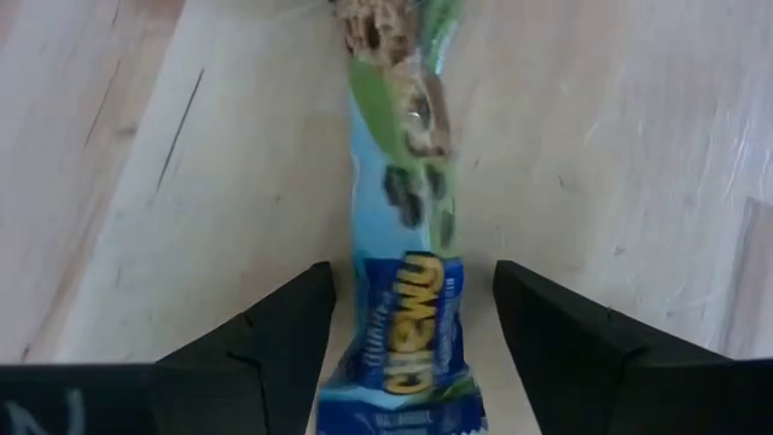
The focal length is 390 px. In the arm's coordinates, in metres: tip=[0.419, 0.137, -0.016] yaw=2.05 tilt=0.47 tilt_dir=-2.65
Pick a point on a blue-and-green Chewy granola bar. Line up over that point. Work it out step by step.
Blue-and-green Chewy granola bar: at (405, 242)
Spot straight below the gripper: (423, 284)
Offset right in the picture ~ -0.006 m
Offset up in the picture ~ 0.011 m
Picture right, in the arm's axes = (cos(yaw), sin(yaw)) = (cos(2.05), sin(2.05)) = (-0.461, 0.887)
Picture up, in the arm's axes = (-sin(yaw), cos(yaw)) = (-0.887, -0.461)
Move = offset right * picture right + offset up * picture up = -0.006 * (-0.461, 0.887) + 0.011 * (-0.887, -0.461) = (-0.007, -0.010) m
Goal = tip + move = (0.419, 0.137) + (-0.007, -0.010) = (0.412, 0.127) m
Distance to move = sqrt((-0.007)**2 + (-0.010)**2) = 0.012 m
Lined up before moving (within 0.02 m)? 0.012 < 0.02, so yes
